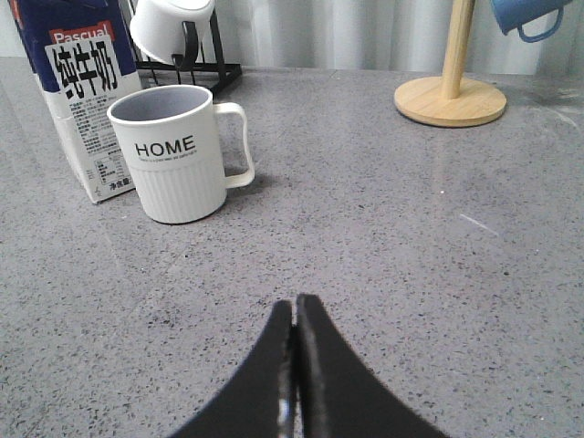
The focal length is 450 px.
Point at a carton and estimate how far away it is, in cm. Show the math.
Pixel: (83, 101)
Edge pixels: (46, 104), (136, 71)
Apparent size = √((136 - 46)² + (104 - 71)²) = 96 px
Physical size ≈ 7.5 cm
Depth = focal length · physical size / apparent size = 450 · 7.5 / 96 = 35.2 cm
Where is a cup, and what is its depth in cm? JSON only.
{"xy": [178, 155], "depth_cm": 33.5}
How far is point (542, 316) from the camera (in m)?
0.266
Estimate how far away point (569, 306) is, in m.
0.270
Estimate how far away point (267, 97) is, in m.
0.610
